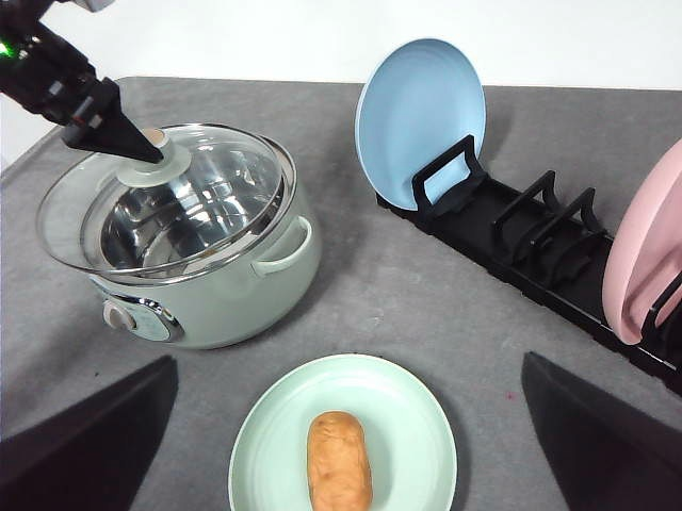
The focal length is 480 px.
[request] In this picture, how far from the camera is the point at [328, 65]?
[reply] 882 millimetres
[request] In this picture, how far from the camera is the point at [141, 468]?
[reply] 93 millimetres
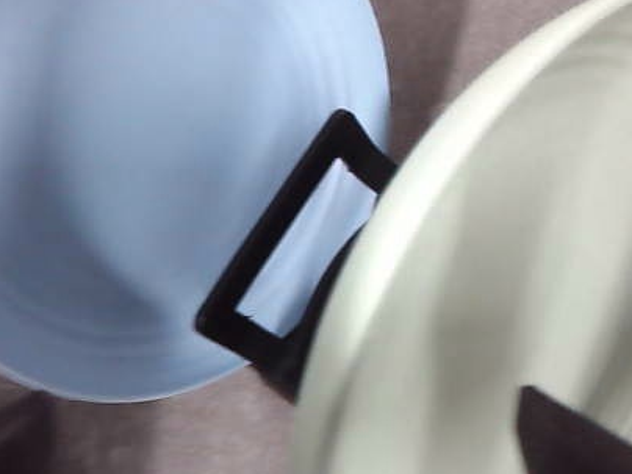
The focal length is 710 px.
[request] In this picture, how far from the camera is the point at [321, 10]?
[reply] 288 millimetres
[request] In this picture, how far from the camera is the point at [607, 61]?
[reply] 161 millimetres
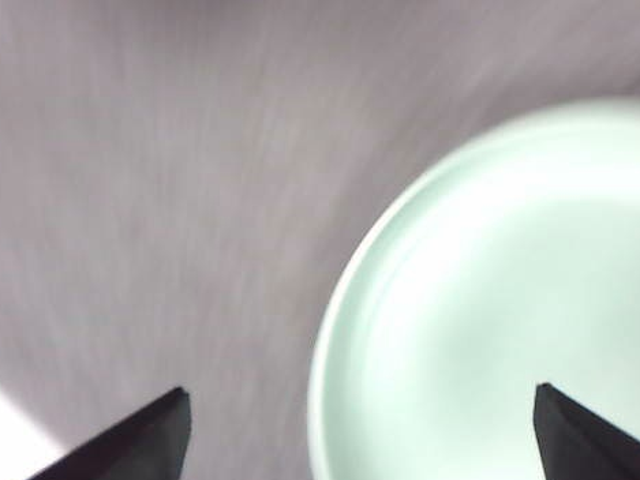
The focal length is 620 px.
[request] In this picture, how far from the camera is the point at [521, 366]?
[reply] 219 millimetres
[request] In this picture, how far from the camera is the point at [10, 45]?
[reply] 260 millimetres
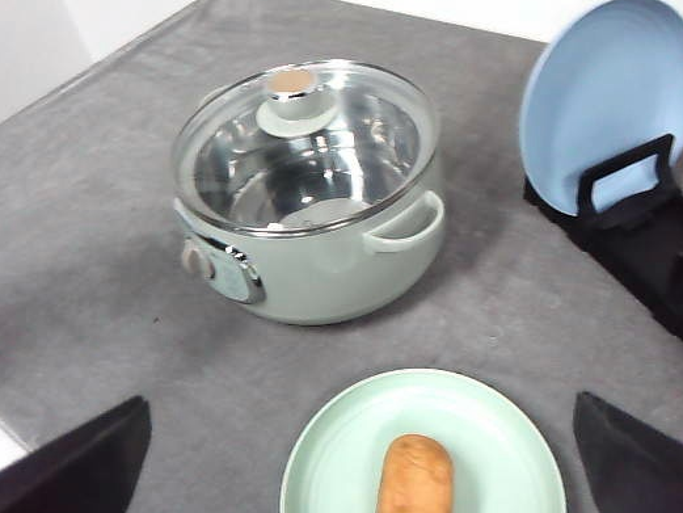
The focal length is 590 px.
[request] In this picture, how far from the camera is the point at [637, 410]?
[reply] 459 millimetres
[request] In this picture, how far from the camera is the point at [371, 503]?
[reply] 436 millimetres
